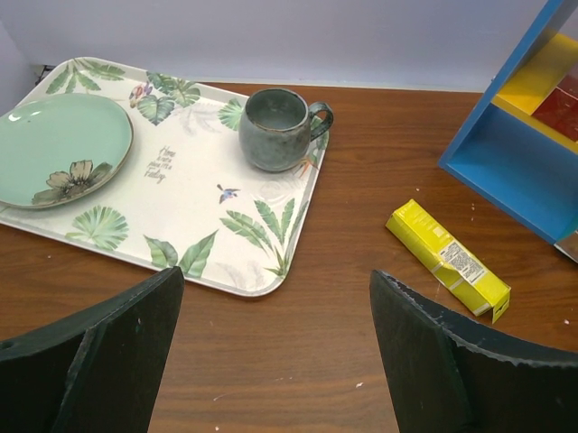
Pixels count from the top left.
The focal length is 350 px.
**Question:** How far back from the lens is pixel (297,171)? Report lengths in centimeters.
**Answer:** approximately 50.2 centimeters

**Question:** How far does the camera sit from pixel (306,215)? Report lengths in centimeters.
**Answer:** approximately 47.5 centimeters

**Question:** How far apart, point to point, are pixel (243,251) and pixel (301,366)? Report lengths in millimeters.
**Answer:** approximately 150 millimeters

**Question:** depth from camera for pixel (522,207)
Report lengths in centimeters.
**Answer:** approximately 49.8 centimeters

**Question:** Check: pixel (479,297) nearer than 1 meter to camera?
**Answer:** yes

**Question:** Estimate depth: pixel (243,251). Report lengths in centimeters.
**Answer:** approximately 43.4 centimeters

